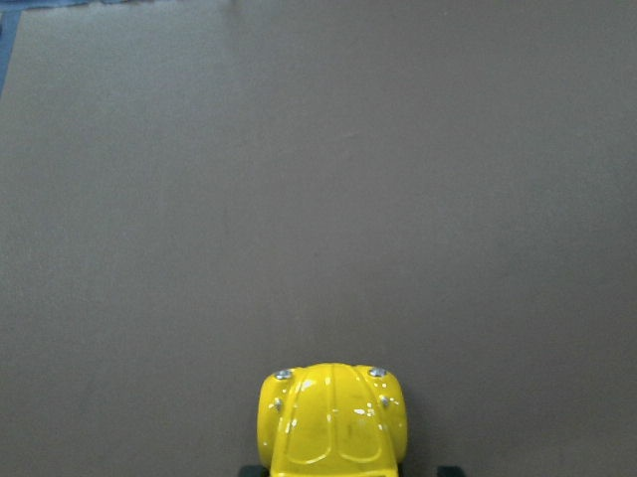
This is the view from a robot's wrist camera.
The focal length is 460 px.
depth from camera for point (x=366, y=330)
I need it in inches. 7.2 inches
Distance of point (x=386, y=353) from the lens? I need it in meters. 0.179 meters
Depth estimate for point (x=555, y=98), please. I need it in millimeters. 228 millimeters
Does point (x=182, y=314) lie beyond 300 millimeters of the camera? no
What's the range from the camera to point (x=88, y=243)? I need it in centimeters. 20.0 centimeters
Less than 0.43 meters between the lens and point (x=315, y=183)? yes
